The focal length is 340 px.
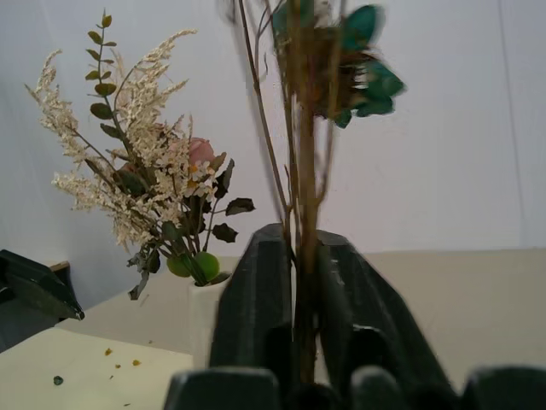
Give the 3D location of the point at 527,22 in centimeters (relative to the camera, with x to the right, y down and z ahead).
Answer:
(37.0, -25.8, 48.5)

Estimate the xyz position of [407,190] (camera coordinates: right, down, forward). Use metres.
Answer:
(0.257, -0.024, 0.632)

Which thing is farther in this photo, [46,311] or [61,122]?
[61,122]

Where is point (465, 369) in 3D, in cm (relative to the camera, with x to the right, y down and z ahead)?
(19.2, 16.3, 32.8)

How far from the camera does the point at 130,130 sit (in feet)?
0.771

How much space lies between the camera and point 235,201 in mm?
288

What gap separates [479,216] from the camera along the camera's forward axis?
581mm

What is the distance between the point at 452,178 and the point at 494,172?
0.062m

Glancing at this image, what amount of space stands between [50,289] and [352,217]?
0.588m

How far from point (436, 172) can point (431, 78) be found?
159 mm

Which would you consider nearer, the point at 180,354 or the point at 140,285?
the point at 140,285

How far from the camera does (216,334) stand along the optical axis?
0.205ft

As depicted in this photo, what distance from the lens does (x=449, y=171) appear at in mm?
587

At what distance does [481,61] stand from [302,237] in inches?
23.17

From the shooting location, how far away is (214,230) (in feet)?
0.951

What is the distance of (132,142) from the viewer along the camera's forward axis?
244mm

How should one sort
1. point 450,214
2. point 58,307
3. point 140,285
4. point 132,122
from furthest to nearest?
point 450,214
point 140,285
point 132,122
point 58,307

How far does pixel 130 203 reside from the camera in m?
0.257

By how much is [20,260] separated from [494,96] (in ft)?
2.066

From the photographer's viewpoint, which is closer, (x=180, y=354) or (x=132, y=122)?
(x=132, y=122)

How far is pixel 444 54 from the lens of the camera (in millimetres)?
542

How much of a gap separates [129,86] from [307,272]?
0.699ft

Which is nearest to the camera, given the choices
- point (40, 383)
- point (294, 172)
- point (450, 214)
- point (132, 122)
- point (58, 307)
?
point (294, 172)
